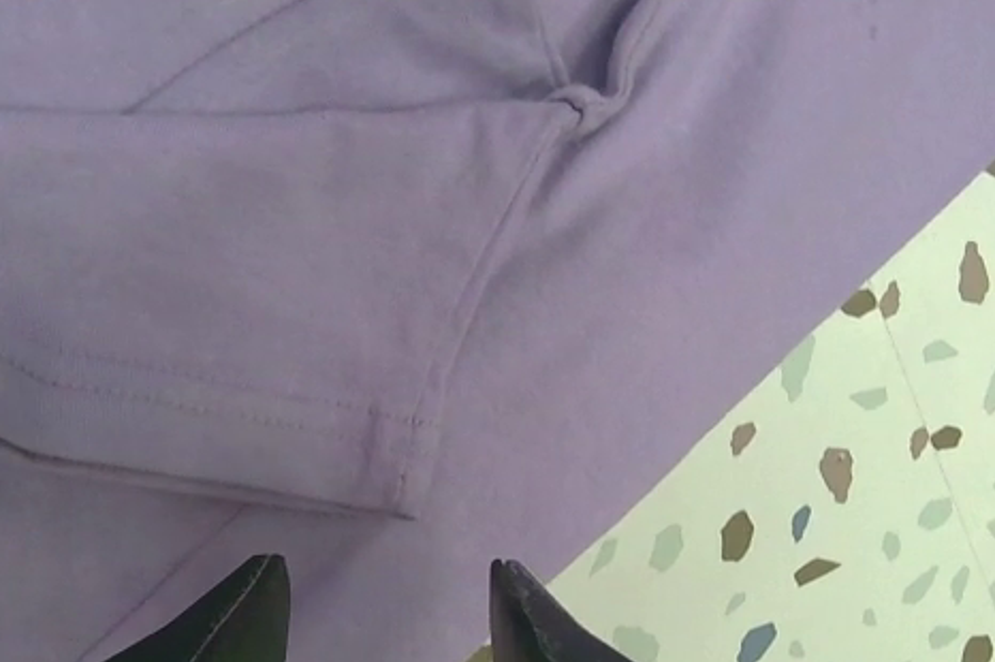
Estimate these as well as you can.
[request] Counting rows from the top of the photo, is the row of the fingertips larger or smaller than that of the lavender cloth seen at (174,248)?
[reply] Larger
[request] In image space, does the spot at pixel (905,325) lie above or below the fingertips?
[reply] Above
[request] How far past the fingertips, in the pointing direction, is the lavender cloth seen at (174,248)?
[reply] 55 mm
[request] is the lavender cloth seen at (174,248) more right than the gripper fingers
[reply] No
